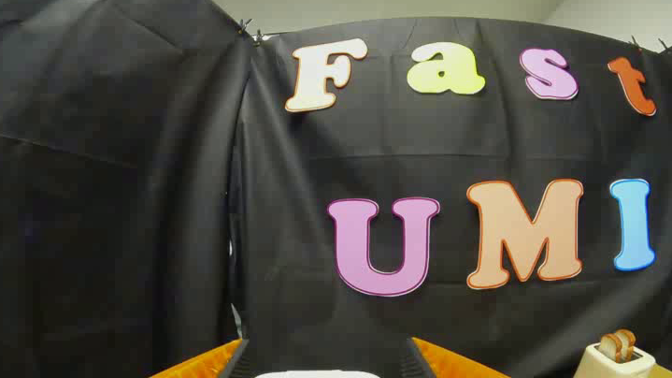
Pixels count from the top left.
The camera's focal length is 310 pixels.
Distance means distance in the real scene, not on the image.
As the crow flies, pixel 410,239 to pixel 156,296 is 66 centimeters.
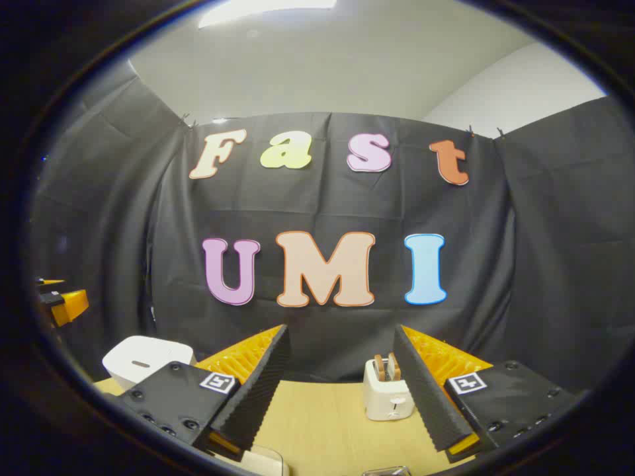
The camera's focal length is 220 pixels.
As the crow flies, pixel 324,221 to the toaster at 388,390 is 64 centimeters.
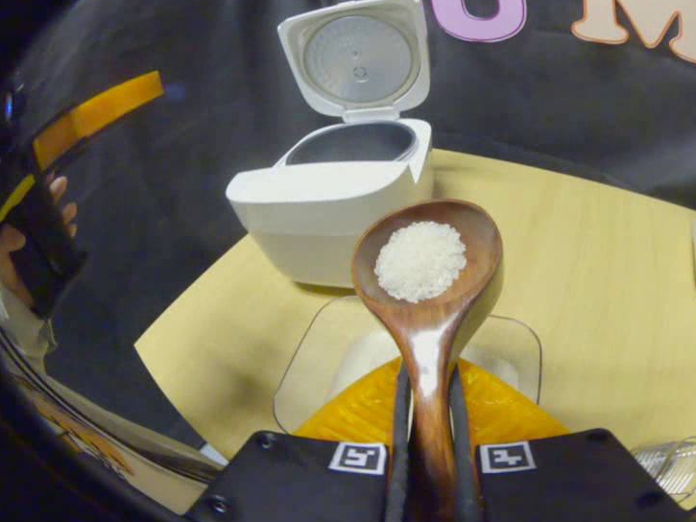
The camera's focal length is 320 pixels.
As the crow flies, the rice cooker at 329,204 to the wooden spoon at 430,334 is 20 centimeters.
